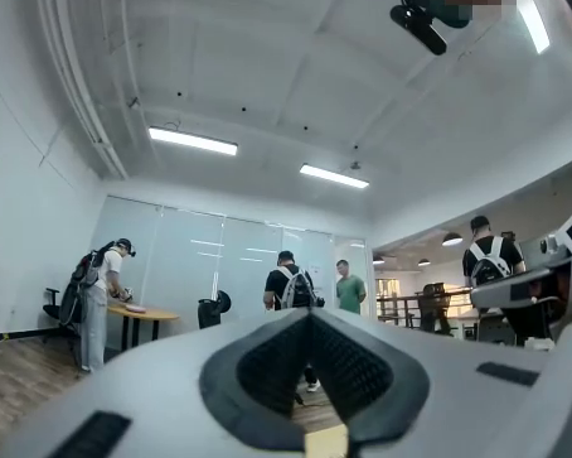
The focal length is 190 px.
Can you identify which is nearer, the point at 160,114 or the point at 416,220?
the point at 160,114

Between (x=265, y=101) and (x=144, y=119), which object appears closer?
(x=144, y=119)

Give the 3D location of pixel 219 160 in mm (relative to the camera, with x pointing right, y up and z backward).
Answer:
(-1265, 1269, -3386)

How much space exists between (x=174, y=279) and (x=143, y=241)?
0.76m

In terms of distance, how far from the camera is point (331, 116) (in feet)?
8.61

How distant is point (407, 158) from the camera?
3.21 metres

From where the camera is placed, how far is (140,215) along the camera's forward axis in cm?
267.9

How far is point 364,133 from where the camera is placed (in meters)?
2.79

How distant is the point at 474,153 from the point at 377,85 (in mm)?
1867

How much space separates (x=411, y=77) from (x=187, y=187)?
3853 mm

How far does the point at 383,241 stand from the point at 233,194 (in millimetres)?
3155

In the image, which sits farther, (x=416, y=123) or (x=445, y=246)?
(x=445, y=246)

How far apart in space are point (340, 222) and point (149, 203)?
3.61 metres

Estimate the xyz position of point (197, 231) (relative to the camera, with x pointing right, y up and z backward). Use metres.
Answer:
(-1.429, -0.050, -2.942)

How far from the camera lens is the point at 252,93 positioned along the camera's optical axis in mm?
2342

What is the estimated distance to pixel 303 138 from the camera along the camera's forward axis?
2.90 metres

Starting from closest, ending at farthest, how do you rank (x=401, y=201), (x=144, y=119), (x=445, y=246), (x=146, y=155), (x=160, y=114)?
(x=144, y=119), (x=160, y=114), (x=146, y=155), (x=401, y=201), (x=445, y=246)

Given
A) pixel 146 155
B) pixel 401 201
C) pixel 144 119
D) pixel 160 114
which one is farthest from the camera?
pixel 401 201

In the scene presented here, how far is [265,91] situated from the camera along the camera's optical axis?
2304 millimetres

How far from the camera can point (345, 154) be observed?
3.15m

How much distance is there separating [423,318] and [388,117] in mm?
3075

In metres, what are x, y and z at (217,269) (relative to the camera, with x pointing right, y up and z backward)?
(-1.072, -0.632, -2.884)

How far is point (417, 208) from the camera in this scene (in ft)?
9.89
